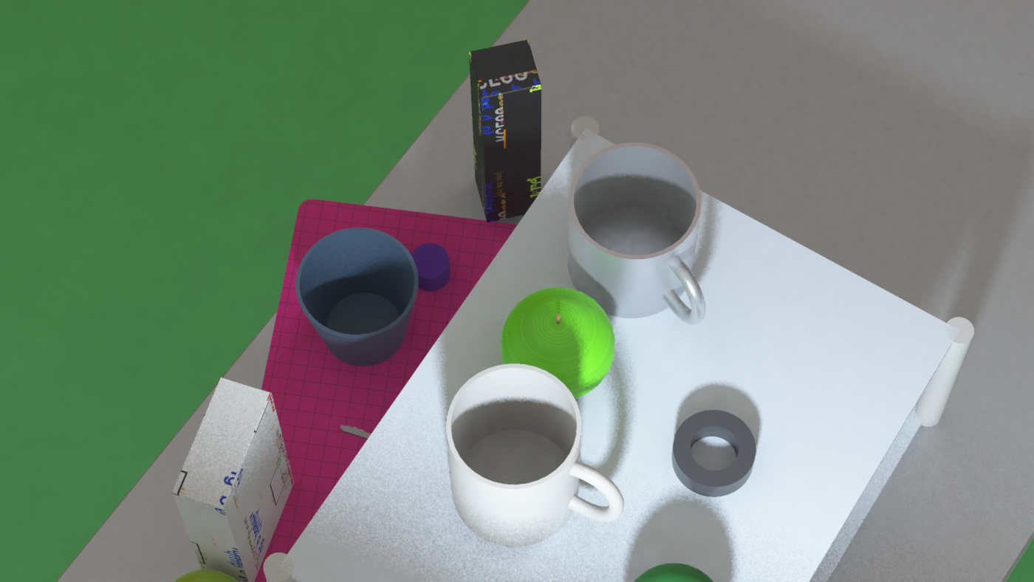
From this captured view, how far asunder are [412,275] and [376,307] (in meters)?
0.08

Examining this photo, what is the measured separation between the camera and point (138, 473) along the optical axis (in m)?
2.59

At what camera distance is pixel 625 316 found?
5.475ft

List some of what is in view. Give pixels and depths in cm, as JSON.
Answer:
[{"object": "box", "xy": [506, 128], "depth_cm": 174.7}, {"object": "cylinder", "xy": [431, 266], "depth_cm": 183.3}]

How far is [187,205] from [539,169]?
0.99m

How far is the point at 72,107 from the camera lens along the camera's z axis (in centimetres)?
278.4

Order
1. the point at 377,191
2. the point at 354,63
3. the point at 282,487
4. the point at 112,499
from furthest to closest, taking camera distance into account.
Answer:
the point at 354,63 → the point at 112,499 → the point at 377,191 → the point at 282,487

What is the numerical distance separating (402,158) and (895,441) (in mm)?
442

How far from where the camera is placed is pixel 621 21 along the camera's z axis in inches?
76.85

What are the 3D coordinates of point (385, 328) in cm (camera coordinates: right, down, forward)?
(-9.5, 2.7, 174.7)

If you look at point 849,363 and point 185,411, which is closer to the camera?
point 849,363

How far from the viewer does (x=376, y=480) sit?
162.2 cm

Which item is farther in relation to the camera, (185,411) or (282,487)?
(185,411)

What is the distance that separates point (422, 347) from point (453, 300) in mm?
45

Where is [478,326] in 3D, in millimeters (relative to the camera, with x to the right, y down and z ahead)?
(-27, 25, 1670)

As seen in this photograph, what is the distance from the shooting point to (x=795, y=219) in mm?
1874

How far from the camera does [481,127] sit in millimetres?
1750

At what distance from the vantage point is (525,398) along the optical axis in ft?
5.19
